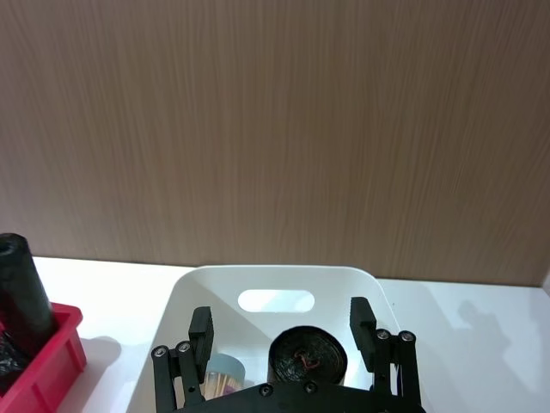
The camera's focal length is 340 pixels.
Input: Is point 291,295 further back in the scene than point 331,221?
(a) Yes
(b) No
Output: b
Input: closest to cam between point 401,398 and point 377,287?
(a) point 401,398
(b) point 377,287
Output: a
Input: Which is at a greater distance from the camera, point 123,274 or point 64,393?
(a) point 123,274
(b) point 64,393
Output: a
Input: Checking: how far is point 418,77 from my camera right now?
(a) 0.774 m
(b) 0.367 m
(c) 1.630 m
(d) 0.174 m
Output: b
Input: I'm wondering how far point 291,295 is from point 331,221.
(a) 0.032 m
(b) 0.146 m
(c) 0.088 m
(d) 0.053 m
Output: b
